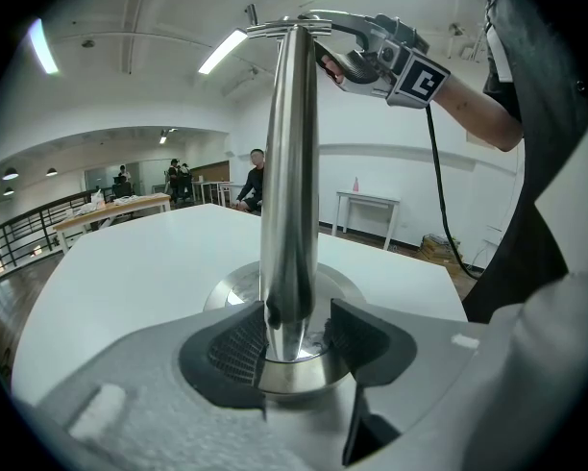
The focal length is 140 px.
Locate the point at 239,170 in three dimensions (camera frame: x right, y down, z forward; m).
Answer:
(-1.520, -1.805, 3.683)

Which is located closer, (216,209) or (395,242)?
(216,209)

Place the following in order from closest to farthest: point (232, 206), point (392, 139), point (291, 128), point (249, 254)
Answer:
point (291, 128) < point (249, 254) < point (392, 139) < point (232, 206)

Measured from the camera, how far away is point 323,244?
11.82 inches

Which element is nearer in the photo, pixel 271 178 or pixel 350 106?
pixel 271 178

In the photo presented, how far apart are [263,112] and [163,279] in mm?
3700

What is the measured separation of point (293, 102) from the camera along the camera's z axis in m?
0.072

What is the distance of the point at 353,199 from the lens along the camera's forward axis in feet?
6.057

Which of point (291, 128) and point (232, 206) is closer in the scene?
point (291, 128)

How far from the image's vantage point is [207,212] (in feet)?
1.650

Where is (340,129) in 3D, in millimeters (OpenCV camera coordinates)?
(733, -1668, 1895)

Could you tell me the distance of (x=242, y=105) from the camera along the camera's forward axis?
2816 mm

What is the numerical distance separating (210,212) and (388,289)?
0.580 metres

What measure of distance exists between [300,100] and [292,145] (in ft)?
0.115

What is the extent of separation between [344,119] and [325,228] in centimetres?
189.1

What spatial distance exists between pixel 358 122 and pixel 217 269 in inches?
99.34

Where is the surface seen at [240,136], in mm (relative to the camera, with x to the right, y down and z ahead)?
(-1404, -2595, 3195)

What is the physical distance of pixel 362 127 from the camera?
169.9cm

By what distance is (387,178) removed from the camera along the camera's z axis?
1.822 metres

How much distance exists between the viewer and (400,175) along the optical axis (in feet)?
5.585

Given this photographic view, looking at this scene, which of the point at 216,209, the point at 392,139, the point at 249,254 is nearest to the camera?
the point at 249,254

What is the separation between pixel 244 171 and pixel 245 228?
3.817 metres

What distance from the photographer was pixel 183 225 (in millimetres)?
378
